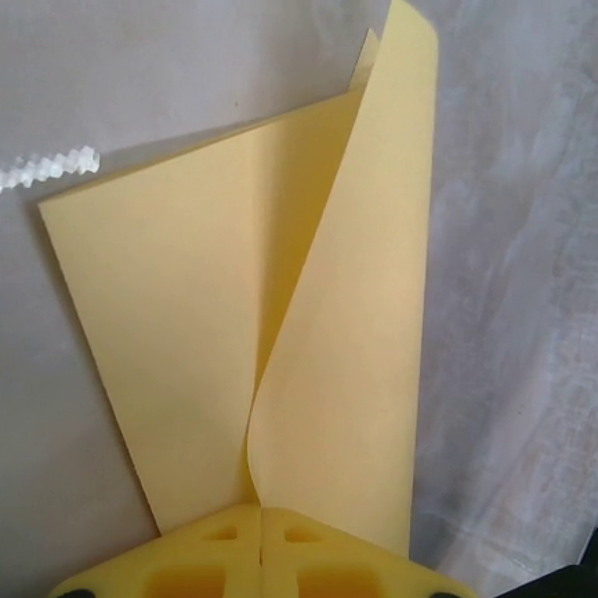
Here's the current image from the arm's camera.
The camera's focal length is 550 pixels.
Input: In the wrist camera image, does the gripper need to move up or down to point straight at the paper located at (243, 269)?
Output: up
Input: Give the lateral move that would center the gripper on the paper located at (243, 269). A rough figure will do.
Output: 3mm left
Input: How far is the paper located at (243, 269) from where the picture was taken? A rough figure will do.
Output: 82mm
